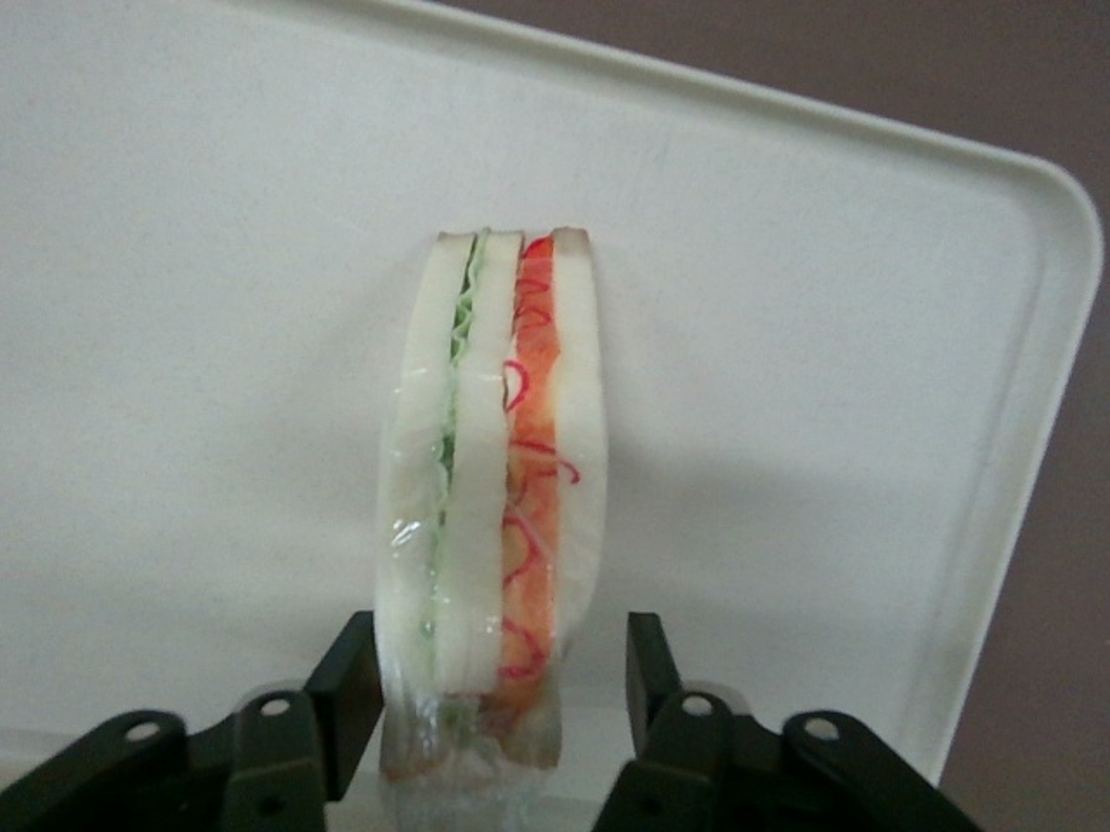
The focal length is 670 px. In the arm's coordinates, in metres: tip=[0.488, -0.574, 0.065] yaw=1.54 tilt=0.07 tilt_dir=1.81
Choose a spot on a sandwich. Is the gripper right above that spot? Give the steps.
Sandwich: at (495, 555)
Spot straight below the gripper: (509, 640)
Gap right in the image ≈ -0.003 m
Gap up in the image ≈ 0.030 m
Image right, in the arm's axes = (cos(yaw), sin(yaw)) = (cos(1.54), sin(1.54)) = (0.031, 1.000)
Image up, in the arm's axes = (-sin(yaw), cos(yaw)) = (-1.000, 0.031)
Move = gap right * image right + gap up * image up = -0.003 * (0.031, 1.000) + 0.030 * (-1.000, 0.031) = (-0.030, -0.002) m
Goal = tip + move = (0.488, -0.574) + (-0.030, -0.002) = (0.458, -0.576) m
Length of the move = sqrt((-0.030)^2 + (-0.002)^2) = 0.030 m
Lined up (within 0.02 m)? 0.030 >= 0.02, so no
